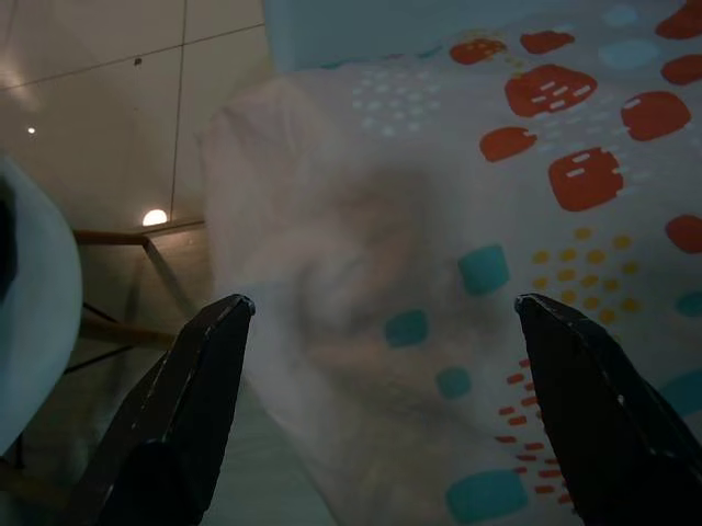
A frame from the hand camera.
Is the spot at (387,205) or the spot at (246,328) the nearer one?
the spot at (246,328)

Distance of the spot at (150,423) from the lens?
6.7 centimeters

Is the spot at (193,489) farther from the camera than the spot at (682,50)? Answer yes or no.
no

